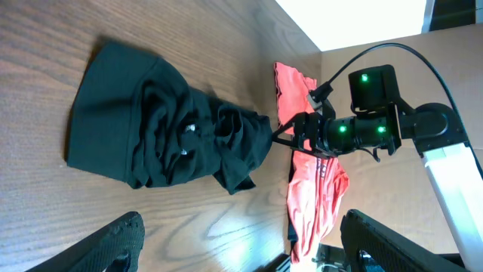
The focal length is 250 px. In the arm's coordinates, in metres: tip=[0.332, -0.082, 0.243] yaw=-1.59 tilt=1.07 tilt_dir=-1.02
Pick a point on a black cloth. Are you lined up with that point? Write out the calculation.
Black cloth: pixel (160, 136)
Going straight down, the gripper lands at: (19, 175)
Error right in the image ≈ 0.125 m
Error up in the image ≈ 0.041 m
Image right, in the arm's axes = (cos(yaw), sin(yaw)) = (cos(-1.59), sin(-1.59)) = (-0.019, -1.000)
Image up, in the arm's axes = (-sin(yaw), cos(yaw)) = (1.000, -0.019)
Move = error right · image right + error up · image up = 0.125 · (-0.019, -1.000) + 0.041 · (1.000, -0.019) = (0.039, -0.126) m
Goal = tip + move = (0.332, -0.082) + (0.039, -0.126) = (0.371, -0.208) m
Length of the move = √(0.039² + (-0.126)²) = 0.132 m
Lined up (within 0.02 m)? 0.132 ≥ 0.02, so no
